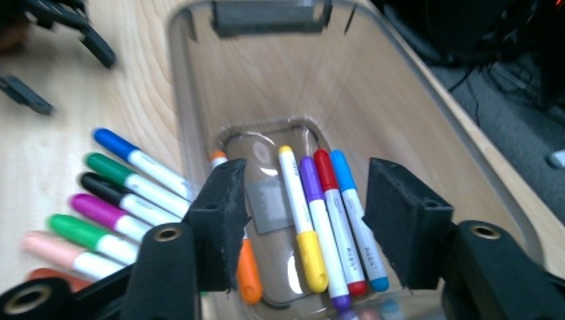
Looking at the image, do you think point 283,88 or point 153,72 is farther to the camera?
point 153,72

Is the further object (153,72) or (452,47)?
(452,47)

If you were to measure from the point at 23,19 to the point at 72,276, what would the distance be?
25.6 cm

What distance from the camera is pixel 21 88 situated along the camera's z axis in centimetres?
25.3

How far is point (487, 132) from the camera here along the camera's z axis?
1.304 meters

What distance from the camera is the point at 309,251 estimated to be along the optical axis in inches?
9.19

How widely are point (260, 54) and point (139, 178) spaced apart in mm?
150

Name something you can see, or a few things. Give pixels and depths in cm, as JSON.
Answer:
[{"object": "markers", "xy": [323, 206], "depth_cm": 25.6}]

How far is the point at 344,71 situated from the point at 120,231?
0.234m

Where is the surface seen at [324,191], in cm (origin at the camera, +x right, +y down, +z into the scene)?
(3.9, 2.9, 26.6)

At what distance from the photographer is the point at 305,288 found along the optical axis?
0.236 meters

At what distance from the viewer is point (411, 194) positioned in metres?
0.076

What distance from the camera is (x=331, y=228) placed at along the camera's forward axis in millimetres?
249

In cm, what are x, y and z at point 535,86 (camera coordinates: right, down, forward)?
(133.4, -39.1, 151.6)

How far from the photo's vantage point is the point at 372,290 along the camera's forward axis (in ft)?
0.765

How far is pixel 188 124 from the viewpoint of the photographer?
147 mm

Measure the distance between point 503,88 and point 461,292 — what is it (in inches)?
72.61

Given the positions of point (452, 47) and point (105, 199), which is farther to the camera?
point (452, 47)
